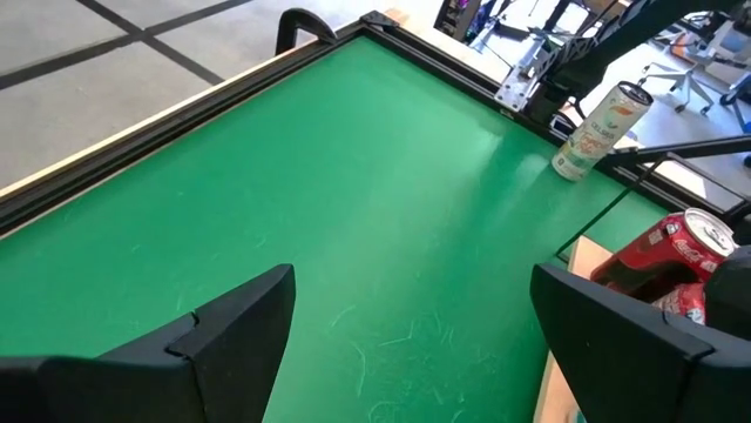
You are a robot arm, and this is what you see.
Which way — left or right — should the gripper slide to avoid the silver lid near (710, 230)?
Left.
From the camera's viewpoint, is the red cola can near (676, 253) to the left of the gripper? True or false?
False.
